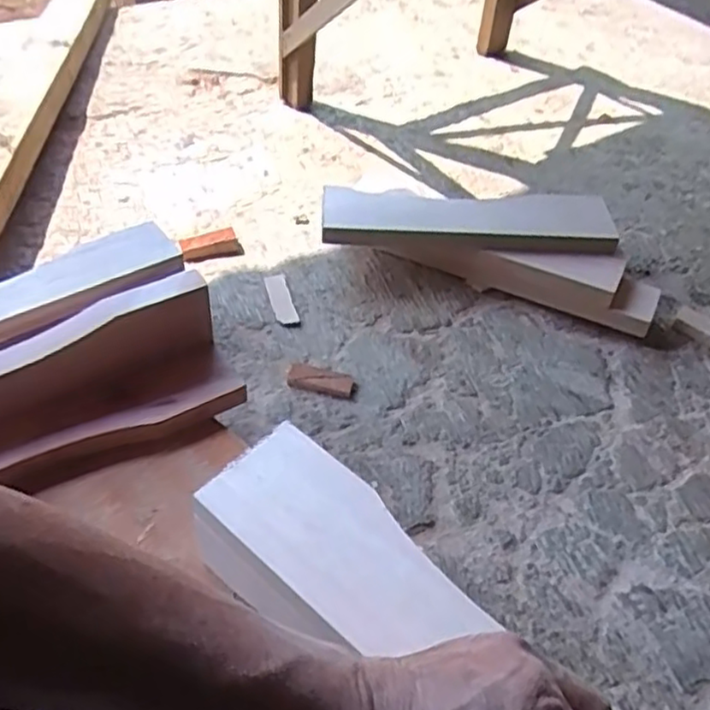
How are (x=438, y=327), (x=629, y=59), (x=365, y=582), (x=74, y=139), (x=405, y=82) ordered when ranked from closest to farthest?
(x=365, y=582) → (x=438, y=327) → (x=74, y=139) → (x=405, y=82) → (x=629, y=59)

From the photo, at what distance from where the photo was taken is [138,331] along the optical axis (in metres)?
0.545

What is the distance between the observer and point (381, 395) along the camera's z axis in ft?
2.249

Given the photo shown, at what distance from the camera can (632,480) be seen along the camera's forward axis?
24.93 inches

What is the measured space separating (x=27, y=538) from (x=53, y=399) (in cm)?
33.1

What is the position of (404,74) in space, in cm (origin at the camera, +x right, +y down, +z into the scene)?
(8.3, -47.0, 114.5)

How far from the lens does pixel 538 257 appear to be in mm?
742

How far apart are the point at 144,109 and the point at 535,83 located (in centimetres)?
64.3

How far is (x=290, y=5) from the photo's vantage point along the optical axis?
926mm

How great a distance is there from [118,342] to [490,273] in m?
0.423

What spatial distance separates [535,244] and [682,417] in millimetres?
235

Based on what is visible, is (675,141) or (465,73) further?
(465,73)

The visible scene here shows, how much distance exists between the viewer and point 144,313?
1.760ft

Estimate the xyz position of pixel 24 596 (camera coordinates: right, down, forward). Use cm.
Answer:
(-11.0, 8.1, 22.8)

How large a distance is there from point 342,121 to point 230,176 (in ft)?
0.766

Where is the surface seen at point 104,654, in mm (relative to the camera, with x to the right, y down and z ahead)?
(-89, 107, 243)

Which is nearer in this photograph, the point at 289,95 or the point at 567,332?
the point at 567,332

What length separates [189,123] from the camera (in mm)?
1002

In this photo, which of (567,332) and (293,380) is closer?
(293,380)

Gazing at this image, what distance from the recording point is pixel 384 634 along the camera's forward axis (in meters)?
0.377

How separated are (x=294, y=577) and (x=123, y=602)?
6.31 inches

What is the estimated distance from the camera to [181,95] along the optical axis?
106.1 centimetres

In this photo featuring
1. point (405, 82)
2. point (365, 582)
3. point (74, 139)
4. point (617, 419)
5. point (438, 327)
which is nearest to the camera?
point (365, 582)
